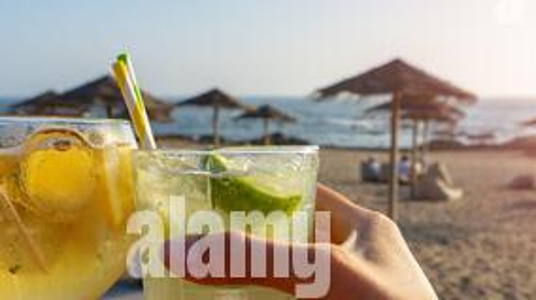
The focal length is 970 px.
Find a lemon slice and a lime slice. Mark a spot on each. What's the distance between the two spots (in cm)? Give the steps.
Lemon slice: pixel (59, 172), depth ≈ 45.4 cm
Lime slice: pixel (244, 191), depth ≈ 44.5 cm
Difference across the image ≈ 8.7 cm
Depth difference = 45.4 − 44.5 = 0.9 cm
Straight-line distance = √(difference across the image² + depth difference²) = √(8.7² + 0.9²) = 8.7 cm
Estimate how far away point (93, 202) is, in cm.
46.6
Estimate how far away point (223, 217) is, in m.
0.448
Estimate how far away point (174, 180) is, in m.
0.448
